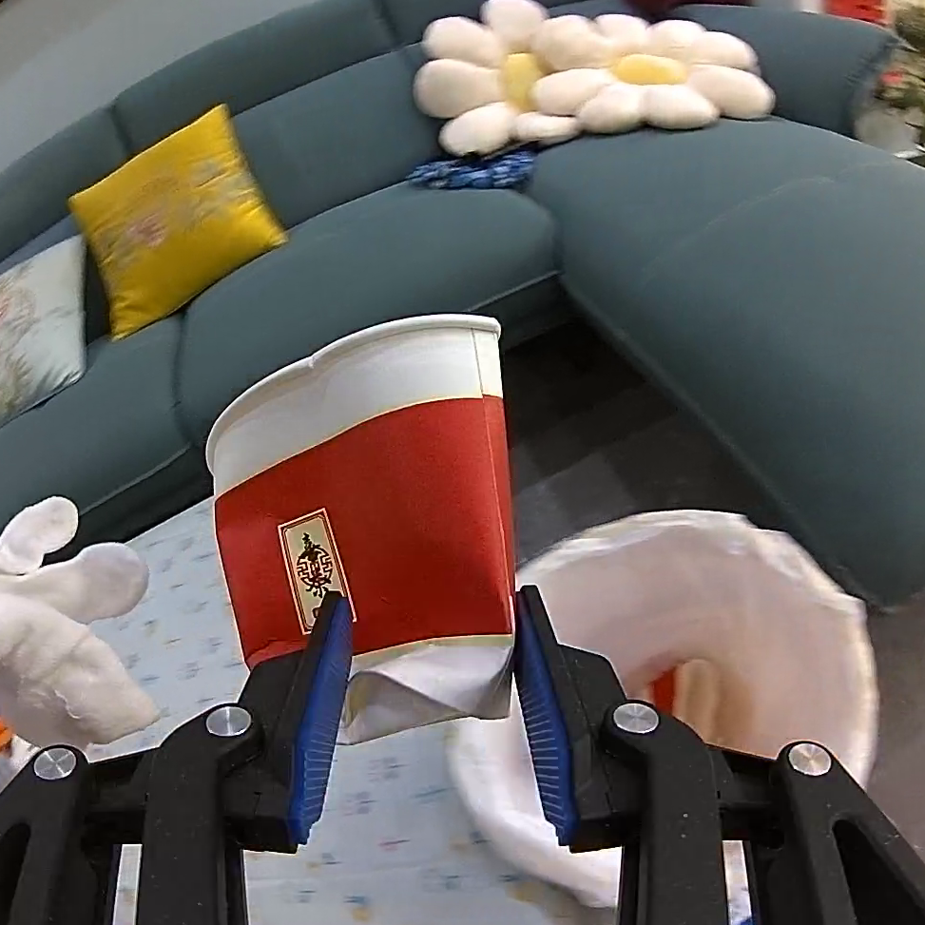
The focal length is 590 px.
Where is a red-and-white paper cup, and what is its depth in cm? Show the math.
Location: (362, 466)
Edges: (349, 336), (376, 736)
Size in pixels = √((376 − 349)² + (736 − 336)²) = 401 px
Actual size ≈ 8.7 cm
Depth = focal length × actual size ÷ size in pixels = 590 × 8.7 ÷ 401 = 12.8 cm
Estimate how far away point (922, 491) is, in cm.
39.7
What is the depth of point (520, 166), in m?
1.04
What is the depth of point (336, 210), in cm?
118.8
